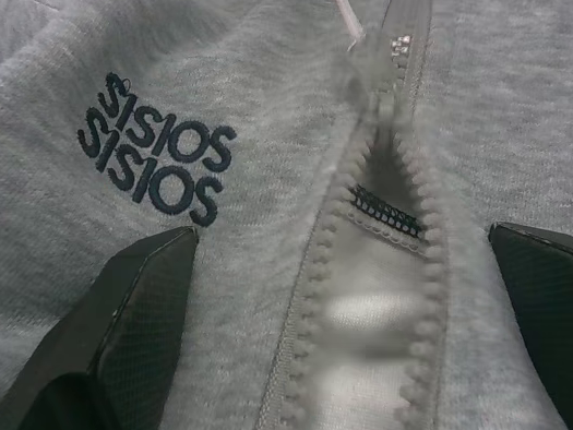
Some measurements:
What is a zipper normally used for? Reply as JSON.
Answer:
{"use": "fastening and opening a garment"}
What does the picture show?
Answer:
A close-up of a grey garment with a partly open zipper and dark embroidered lettering, with dark gripper fingers at the lower edges.
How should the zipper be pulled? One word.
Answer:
Gently
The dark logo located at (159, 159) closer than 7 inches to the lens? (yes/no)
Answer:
Yes.
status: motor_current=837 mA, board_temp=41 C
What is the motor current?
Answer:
837 mA
